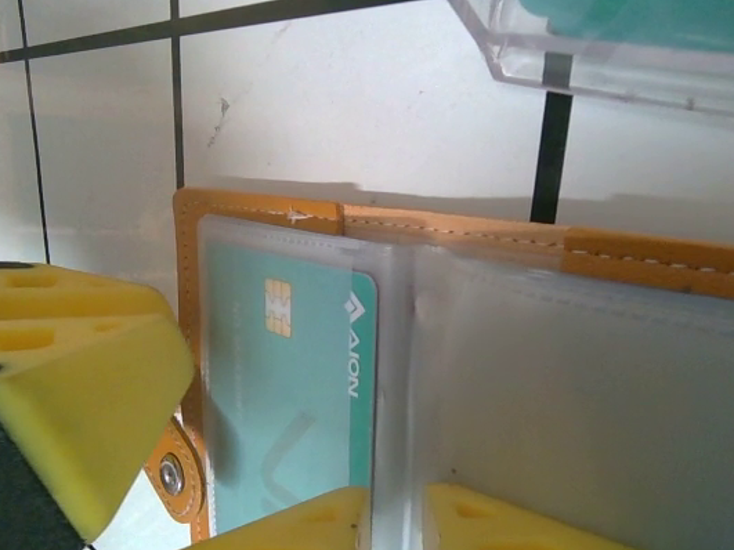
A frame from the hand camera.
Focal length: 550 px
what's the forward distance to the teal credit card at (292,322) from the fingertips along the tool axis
2.9 cm

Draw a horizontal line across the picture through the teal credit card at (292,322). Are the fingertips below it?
yes

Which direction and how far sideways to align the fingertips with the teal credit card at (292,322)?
2.1 cm to the left

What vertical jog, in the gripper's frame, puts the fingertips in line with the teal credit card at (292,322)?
2.2 cm up

